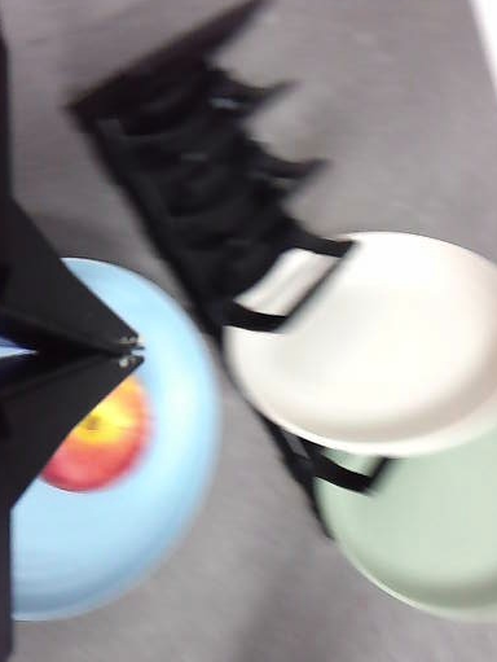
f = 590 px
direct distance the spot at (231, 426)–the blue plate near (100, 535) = 12.9cm
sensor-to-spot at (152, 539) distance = 37.4cm
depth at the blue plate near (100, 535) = 35.8cm
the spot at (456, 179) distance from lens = 66.4cm
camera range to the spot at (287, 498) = 48.6cm
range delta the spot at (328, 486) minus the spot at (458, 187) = -21.0cm
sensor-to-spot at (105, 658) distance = 37.2cm
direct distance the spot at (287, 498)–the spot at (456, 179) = 40.6cm
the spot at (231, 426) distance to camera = 44.5cm
